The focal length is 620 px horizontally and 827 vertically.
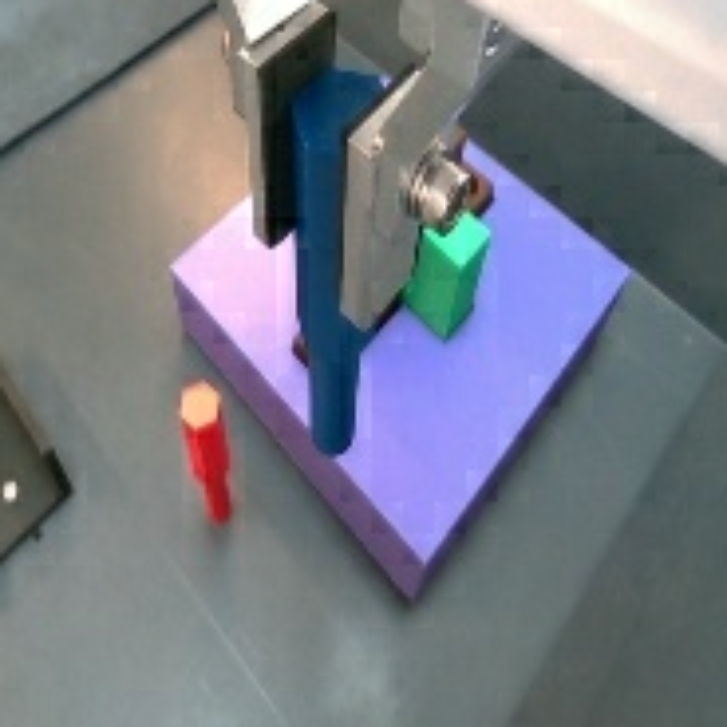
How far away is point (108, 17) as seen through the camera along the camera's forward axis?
58.3 centimetres

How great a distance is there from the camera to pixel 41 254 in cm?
48.5

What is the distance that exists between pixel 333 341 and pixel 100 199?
0.428 meters

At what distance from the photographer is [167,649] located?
0.363 meters

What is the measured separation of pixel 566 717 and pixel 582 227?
316 mm

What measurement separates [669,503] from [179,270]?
0.344m

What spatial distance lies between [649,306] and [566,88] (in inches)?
5.76

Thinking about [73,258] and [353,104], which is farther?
[73,258]

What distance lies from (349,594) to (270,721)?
7.5 centimetres

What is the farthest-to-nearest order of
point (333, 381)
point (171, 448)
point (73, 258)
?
point (73, 258)
point (171, 448)
point (333, 381)

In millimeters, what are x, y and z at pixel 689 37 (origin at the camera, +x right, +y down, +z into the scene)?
(30, -23, 62)

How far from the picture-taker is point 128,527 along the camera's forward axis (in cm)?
39.4

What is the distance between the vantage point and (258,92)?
126mm

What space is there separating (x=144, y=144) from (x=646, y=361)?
0.445 metres

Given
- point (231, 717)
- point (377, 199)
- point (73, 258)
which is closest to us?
point (377, 199)

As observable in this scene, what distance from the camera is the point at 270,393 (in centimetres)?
39.6

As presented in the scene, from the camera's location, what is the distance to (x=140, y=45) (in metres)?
0.602

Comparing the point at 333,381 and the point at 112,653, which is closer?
the point at 333,381

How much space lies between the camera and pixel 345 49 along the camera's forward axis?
0.628m

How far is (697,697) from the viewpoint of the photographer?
31.5 centimetres

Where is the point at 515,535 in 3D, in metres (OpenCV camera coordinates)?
(0.099, 0.085, 0.419)

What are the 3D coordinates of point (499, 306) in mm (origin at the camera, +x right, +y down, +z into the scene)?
(91, -29, 431)

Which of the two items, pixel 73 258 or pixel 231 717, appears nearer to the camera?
pixel 231 717
